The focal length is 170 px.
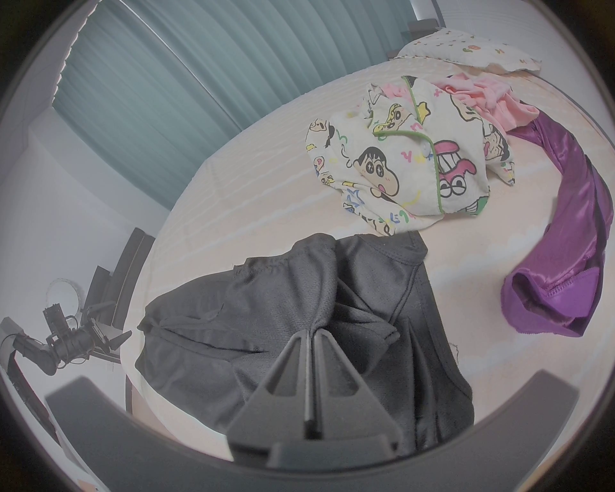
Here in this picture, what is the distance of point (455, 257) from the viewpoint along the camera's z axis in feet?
0.377

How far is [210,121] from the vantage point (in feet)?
3.780

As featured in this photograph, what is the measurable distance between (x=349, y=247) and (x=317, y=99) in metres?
0.754

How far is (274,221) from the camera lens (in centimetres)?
25.3

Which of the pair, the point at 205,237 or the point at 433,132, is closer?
the point at 433,132

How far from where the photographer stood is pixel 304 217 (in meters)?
0.225

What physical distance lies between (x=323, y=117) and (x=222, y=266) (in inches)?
18.24

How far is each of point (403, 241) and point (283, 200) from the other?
0.198 m

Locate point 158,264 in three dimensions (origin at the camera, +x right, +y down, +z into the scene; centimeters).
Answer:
(-56.3, 6.8, 49.6)

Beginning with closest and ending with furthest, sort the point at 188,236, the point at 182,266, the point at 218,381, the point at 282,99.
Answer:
the point at 218,381, the point at 182,266, the point at 188,236, the point at 282,99

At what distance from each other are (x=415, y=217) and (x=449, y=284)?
6.5 cm

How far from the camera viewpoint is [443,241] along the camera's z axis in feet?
0.413

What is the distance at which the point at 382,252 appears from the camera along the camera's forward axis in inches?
5.09

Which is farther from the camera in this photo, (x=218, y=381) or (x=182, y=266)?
(x=182, y=266)

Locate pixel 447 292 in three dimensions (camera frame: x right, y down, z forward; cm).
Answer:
(11.3, 3.8, 10.7)

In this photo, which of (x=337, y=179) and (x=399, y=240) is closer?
(x=399, y=240)

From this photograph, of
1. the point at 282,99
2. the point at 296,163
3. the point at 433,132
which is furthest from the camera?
the point at 282,99

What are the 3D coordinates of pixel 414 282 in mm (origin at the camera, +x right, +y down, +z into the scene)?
(88, 29, 120)

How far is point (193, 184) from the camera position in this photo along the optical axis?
0.882 m

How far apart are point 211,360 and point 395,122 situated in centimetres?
32.7

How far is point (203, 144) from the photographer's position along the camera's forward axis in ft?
4.402

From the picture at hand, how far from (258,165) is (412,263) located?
0.437 m

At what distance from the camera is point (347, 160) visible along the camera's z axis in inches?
6.96
